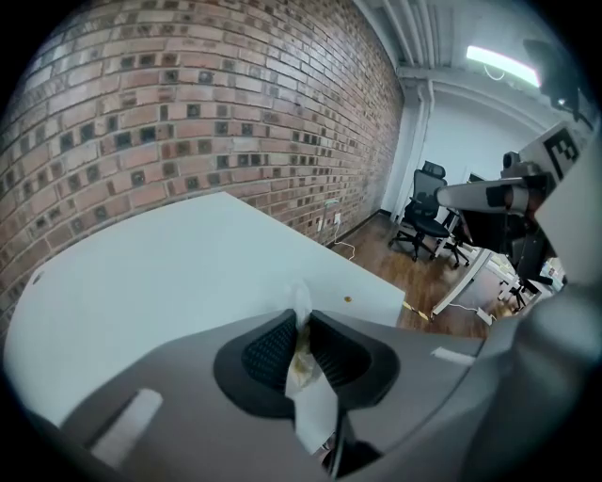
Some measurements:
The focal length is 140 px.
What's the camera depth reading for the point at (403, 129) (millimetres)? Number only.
1841
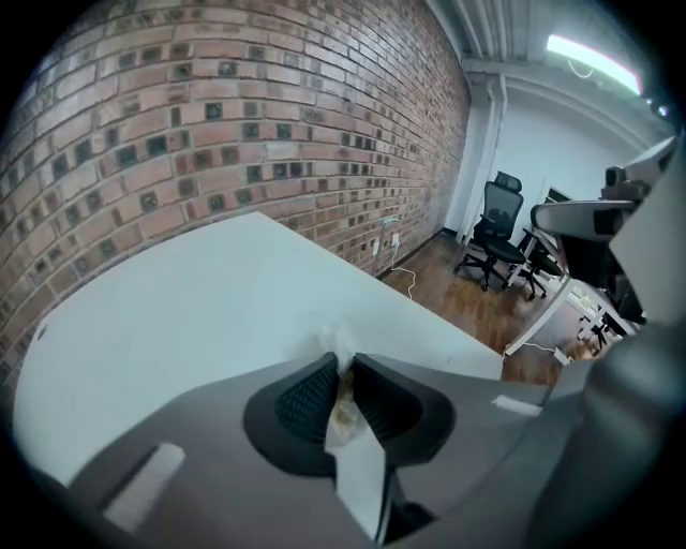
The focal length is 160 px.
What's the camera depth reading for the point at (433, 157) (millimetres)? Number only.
1105
